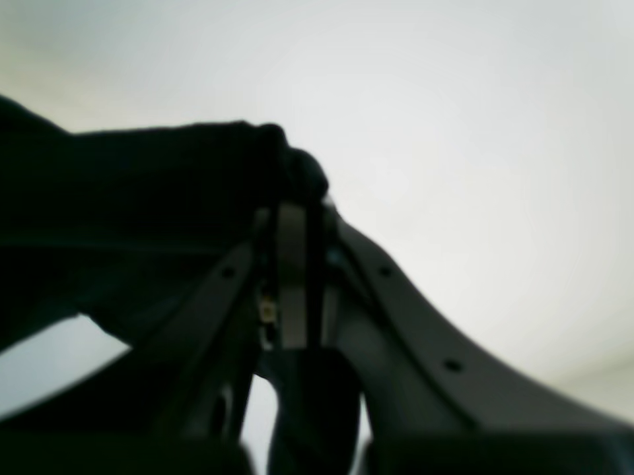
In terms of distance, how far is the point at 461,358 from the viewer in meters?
0.060

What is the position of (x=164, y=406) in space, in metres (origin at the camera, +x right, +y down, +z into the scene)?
(-0.021, 0.024, 0.050)

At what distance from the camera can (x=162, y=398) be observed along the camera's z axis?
5.1cm

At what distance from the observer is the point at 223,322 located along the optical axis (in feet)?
0.225

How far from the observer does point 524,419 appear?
1.95 inches

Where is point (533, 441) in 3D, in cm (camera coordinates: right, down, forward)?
(2.3, 2.2, 3.9)

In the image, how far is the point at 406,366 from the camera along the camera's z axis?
0.061 metres

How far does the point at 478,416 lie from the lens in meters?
0.050

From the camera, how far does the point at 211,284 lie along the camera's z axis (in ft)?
0.259

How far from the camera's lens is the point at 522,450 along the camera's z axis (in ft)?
0.126

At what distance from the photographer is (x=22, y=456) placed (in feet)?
0.126
